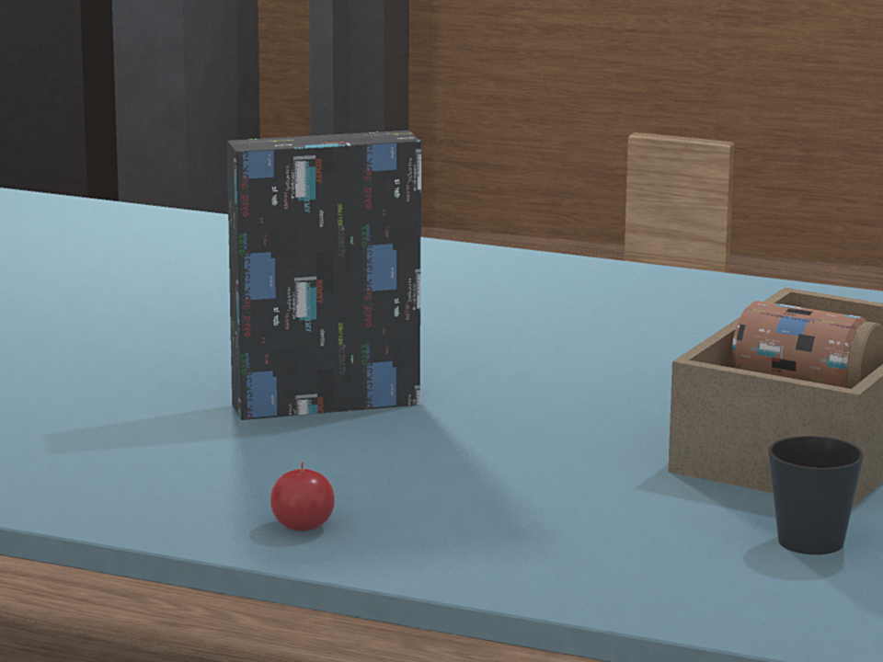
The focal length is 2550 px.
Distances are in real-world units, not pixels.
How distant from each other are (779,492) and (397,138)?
0.603m

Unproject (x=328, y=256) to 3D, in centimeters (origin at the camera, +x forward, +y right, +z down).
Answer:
(273.2, -12.1, -7.9)

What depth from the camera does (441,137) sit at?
227.68 inches

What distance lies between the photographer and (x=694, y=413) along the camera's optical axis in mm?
2590

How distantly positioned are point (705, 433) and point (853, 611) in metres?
0.346

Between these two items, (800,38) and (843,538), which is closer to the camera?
(843,538)

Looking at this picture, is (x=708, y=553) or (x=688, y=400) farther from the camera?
(x=688, y=400)

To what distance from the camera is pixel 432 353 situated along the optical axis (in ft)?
9.791

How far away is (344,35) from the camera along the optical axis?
3927 millimetres

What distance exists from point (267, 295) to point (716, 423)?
1.653 feet

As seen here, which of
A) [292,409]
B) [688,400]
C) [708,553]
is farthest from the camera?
[292,409]

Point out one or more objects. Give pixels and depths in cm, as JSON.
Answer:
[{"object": "cup", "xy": [813, 491], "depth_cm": 238.9}]

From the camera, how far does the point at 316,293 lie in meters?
2.741

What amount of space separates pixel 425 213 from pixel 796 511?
3.492 m

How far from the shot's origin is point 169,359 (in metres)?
2.955

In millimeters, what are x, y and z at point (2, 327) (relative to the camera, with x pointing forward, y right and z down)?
(3065, -528, -4)

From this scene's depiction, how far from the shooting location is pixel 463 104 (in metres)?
5.744

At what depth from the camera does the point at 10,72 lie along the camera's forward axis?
463.7 cm
